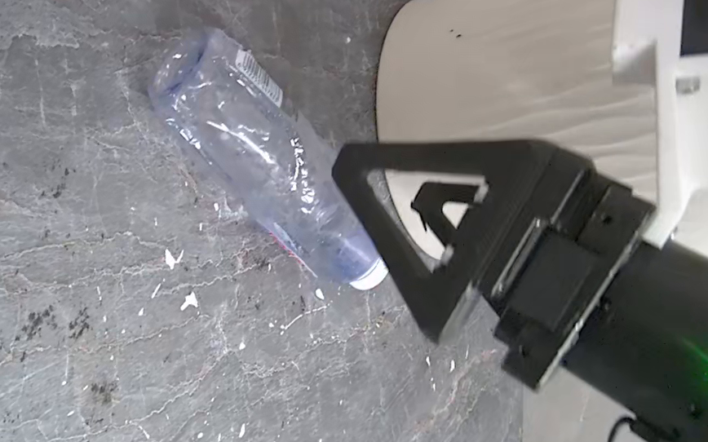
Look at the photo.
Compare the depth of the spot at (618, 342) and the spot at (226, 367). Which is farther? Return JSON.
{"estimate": "spot at (226, 367)"}
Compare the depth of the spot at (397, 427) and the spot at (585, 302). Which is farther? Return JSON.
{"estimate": "spot at (397, 427)"}
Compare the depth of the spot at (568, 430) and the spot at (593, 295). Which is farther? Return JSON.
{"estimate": "spot at (568, 430)"}
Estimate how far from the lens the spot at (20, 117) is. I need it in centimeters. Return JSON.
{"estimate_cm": 21.0}
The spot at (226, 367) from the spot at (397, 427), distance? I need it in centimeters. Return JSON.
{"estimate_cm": 19.4}
